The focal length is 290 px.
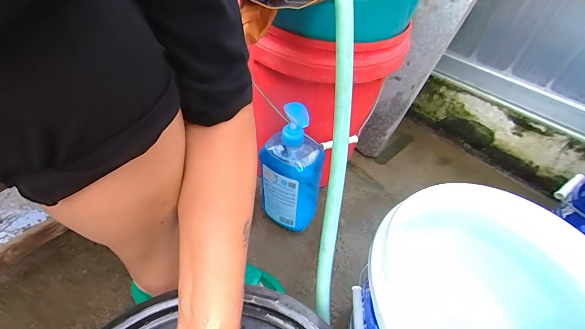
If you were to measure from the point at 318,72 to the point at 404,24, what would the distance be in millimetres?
166

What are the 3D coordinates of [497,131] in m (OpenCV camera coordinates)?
(0.551, -0.090, 0.775)

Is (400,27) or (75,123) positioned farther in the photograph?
(400,27)

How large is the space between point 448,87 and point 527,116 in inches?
7.98

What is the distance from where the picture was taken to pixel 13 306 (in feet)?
1.624

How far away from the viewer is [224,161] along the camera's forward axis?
0.270 m

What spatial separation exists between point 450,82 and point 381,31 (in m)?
0.429

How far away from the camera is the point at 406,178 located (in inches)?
29.54

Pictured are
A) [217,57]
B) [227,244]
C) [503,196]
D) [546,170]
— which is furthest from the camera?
[546,170]

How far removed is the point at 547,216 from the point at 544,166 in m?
0.500

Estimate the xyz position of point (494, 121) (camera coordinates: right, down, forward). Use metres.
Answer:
(0.540, -0.116, 0.772)

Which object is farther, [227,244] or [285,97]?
[285,97]

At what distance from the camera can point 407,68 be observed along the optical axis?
679mm

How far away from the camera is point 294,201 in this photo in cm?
53.3

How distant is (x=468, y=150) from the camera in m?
0.855

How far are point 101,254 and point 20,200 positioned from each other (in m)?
0.256

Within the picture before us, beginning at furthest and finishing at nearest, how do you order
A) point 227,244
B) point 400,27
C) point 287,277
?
point 287,277
point 400,27
point 227,244

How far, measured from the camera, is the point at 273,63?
0.445 m

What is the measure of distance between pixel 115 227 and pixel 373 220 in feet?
1.711

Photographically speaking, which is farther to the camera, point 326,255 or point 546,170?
point 546,170

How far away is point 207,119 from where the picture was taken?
0.879 feet

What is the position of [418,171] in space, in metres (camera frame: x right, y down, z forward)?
(0.345, 0.020, 0.790)

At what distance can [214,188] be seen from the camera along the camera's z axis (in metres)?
0.270
